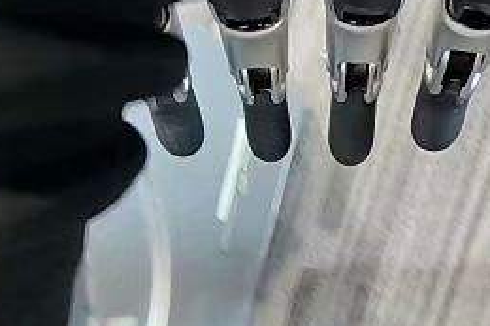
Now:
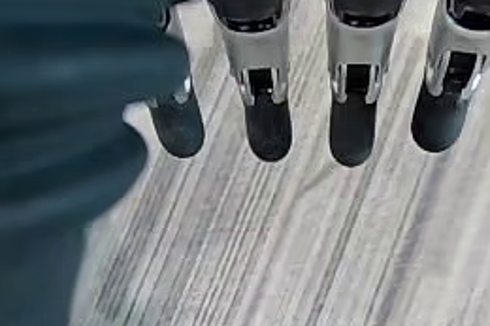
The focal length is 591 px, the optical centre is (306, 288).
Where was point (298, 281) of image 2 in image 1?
out of view
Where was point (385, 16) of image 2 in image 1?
on the gripper
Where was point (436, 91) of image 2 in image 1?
on the gripper
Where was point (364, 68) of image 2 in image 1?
on the gripper
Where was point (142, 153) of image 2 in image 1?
on the gripper
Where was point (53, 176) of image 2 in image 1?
on the gripper
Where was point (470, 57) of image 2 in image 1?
on the gripper
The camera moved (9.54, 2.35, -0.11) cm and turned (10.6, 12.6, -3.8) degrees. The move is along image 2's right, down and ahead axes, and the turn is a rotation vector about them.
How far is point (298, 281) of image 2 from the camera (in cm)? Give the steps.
Match in image 1: out of view, so can't triangulate
Depth by eye ≈ 60.4 cm
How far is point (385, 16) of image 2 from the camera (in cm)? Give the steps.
Match in image 1: it moves with the camera, so can't triangulate
Depth by eye ≈ 14.6 cm
